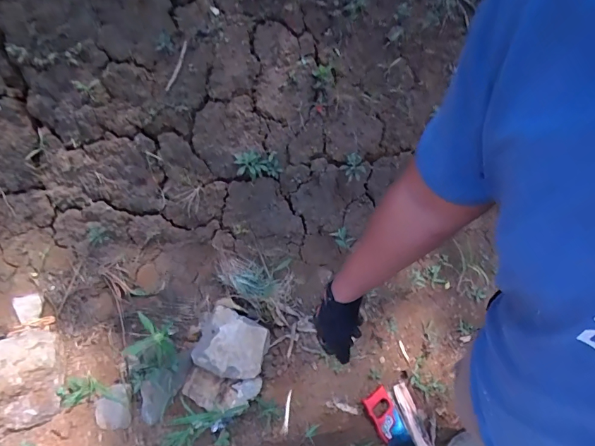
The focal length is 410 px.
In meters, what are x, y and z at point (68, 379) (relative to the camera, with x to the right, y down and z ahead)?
(-0.689, 0.470, 1.244)

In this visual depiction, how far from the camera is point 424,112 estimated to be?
52.64 inches

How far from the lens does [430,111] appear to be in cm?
134.9

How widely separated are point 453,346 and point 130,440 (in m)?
1.043

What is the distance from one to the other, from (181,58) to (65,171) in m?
0.509

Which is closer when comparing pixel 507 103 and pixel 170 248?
pixel 507 103

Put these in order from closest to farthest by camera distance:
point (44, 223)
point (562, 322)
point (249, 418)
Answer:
point (562, 322) < point (249, 418) < point (44, 223)

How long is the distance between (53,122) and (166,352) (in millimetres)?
760

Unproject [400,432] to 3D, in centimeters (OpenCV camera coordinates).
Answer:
(30.2, 61.2, 121.2)

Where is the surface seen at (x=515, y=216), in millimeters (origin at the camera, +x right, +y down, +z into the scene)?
(164, -5, 311)

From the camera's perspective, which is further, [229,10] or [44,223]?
[44,223]

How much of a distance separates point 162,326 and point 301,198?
1.995 ft

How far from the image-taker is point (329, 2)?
1.245 m

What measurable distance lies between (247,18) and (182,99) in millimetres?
305

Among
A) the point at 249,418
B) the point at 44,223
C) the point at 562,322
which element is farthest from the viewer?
the point at 44,223

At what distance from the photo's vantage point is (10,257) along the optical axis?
135.8 centimetres

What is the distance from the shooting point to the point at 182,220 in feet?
4.420

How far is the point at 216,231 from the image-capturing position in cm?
138.0

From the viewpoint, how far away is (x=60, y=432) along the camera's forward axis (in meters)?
1.184

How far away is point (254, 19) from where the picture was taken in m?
1.223

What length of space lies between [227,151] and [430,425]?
1.029m

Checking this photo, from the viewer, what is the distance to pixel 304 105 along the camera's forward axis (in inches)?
49.68

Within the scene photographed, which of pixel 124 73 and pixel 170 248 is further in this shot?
pixel 170 248
